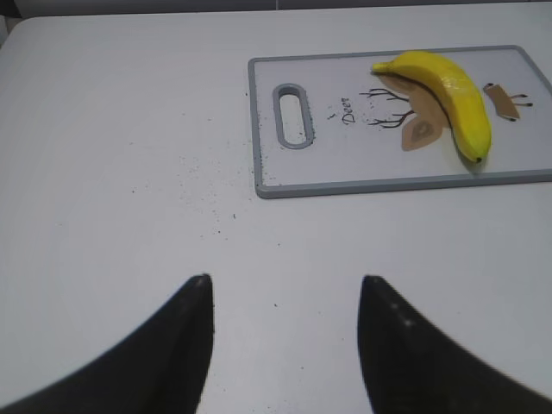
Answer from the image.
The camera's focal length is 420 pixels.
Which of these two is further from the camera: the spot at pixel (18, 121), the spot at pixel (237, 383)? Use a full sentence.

Ranking the spot at pixel (18, 121) and the spot at pixel (237, 383) by depth, the farther comes out as the spot at pixel (18, 121).

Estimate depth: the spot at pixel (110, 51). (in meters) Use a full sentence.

The picture puts the spot at pixel (110, 51) at a depth of 0.590 m.

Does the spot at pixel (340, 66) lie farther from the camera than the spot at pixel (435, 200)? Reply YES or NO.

YES

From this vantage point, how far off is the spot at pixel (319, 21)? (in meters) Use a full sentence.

The spot at pixel (319, 21) lies at roughly 0.618 m from the camera.

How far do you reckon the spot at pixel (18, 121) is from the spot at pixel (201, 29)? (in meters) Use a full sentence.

A straight line from the spot at pixel (18, 121) to the spot at pixel (201, 29) would be 0.271 m long.

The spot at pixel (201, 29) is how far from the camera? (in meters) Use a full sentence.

Judging by eye, the spot at pixel (201, 29) is 0.615 m from the camera.

